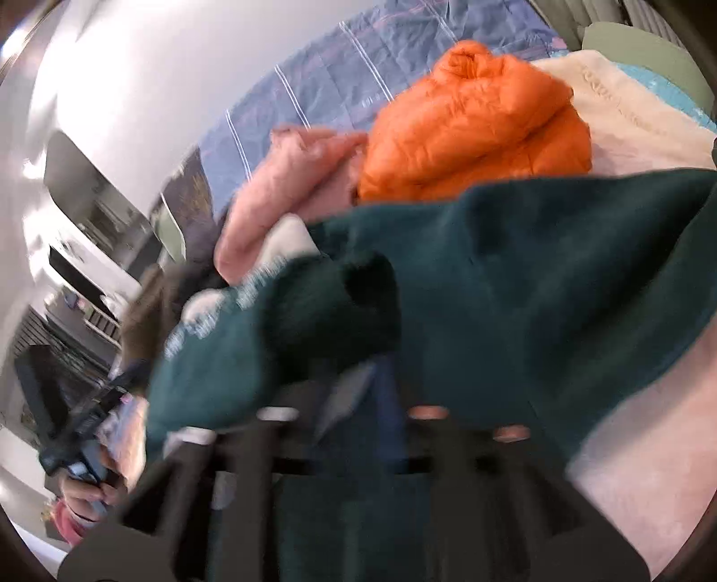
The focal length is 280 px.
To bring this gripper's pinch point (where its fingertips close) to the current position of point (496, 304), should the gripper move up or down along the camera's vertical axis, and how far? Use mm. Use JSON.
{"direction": "up", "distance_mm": 30}

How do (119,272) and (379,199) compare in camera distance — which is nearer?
(379,199)

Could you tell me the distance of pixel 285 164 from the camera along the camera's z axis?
0.278m

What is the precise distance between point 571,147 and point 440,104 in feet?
0.391

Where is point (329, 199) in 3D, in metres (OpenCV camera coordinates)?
(-0.028, -0.104, 0.294)

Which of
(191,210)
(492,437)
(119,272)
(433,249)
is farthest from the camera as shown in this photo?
(119,272)

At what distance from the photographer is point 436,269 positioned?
0.596 feet

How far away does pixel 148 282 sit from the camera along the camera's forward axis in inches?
20.28

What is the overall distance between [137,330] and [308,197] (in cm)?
41.2

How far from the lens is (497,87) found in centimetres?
15.6

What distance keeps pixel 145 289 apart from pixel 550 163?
0.723 meters

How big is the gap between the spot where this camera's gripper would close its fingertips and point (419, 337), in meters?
0.058

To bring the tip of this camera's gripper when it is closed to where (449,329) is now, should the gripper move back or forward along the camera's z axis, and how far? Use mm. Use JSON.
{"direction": "forward", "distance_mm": 31}

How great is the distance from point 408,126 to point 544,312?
18.6cm

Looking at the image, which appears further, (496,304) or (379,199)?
(379,199)

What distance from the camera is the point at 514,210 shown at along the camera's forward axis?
0.538 ft

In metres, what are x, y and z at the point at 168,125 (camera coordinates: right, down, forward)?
(-1.020, -0.919, 1.047)

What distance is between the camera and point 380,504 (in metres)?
0.131

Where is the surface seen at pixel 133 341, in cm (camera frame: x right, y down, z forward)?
(-42.8, 9.6, 40.2)

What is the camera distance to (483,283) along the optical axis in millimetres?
160

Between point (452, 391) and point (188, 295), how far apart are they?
0.458 m

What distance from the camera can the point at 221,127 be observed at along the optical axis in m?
0.969

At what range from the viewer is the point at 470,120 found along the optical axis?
0.173 meters

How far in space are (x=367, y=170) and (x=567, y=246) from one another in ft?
0.585

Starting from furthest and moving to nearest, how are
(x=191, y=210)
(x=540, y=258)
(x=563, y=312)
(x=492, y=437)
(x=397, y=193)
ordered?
(x=191, y=210)
(x=397, y=193)
(x=540, y=258)
(x=563, y=312)
(x=492, y=437)

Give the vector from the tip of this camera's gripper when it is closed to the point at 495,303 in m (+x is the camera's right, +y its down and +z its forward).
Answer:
(0.083, -0.030, 0.019)

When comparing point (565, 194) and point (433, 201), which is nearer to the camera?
point (565, 194)
